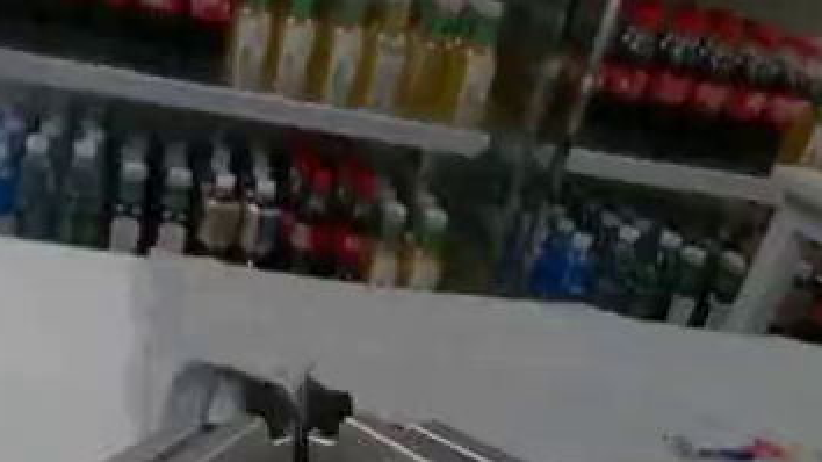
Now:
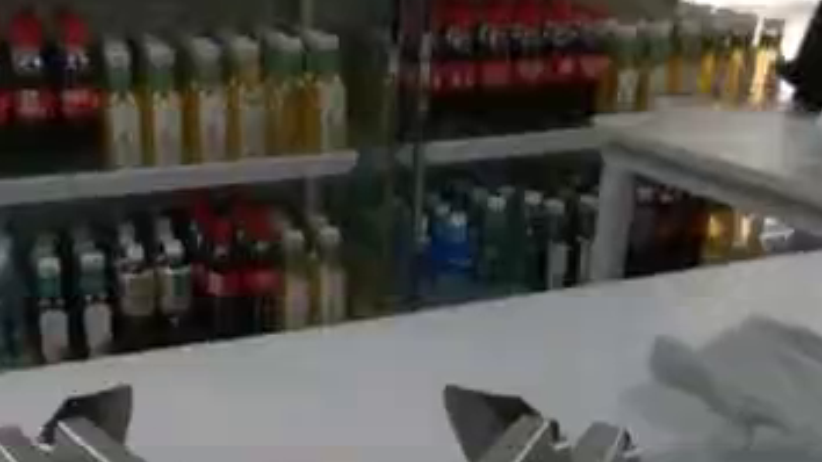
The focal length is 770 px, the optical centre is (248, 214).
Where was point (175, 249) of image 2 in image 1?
[267, 188]
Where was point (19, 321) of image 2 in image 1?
[91, 219]
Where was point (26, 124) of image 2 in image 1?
[149, 14]
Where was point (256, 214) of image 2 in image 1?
[362, 175]
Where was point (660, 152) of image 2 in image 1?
out of view
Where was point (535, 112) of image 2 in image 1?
[701, 144]
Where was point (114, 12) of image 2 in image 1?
out of view
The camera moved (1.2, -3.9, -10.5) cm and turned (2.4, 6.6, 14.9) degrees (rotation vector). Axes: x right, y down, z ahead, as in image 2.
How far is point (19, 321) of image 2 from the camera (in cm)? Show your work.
Same point in image 1: (91, 219)
Lens distortion: small
With the camera's turn undone = (91, 219) rotated by (-2.4, -6.6, -14.9) degrees = (8, 305)
Parallax in y = 305 - 321 = -16 px
Pixels from centre = 305 - 214 = 91 px
Depth = (focal length × move down - pixels from centre × move ahead) / parallax = (770 × (-3.9) - 91 × (-10.5)) / (-16) = (-3003 - (-955.5)) / (-16) = -2047.5 / (-16) = 128.0 cm
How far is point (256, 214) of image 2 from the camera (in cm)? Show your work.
Same point in image 1: (362, 175)
Lens distortion: small
With the camera's turn undone = (362, 175) rotated by (-2.4, -6.6, -14.9) degrees = (264, 191)
Parallax in y = 191 - 214 = -23 px
Pixels from centre = 191 - 214 = -23 px
Depth = (focal length × move down - pixels from centre × move ahead) / parallax = (770 × (-3.9) - (-23) × (-10.5)) / (-23) = (-3003 - 241.5) / (-23) = -3244.5 / (-23) = 141.1 cm
